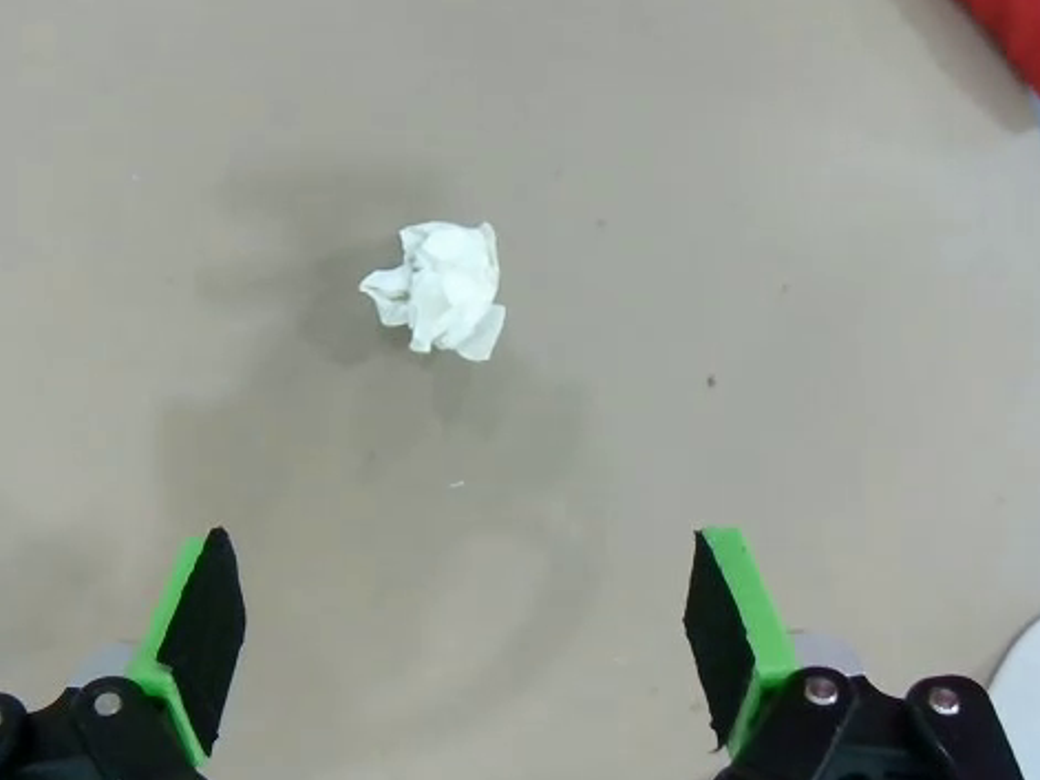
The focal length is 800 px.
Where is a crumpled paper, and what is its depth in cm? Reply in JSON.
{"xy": [433, 286], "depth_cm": 26.7}
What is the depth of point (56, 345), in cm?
27.3
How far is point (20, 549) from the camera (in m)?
0.274
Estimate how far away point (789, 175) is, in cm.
32.7
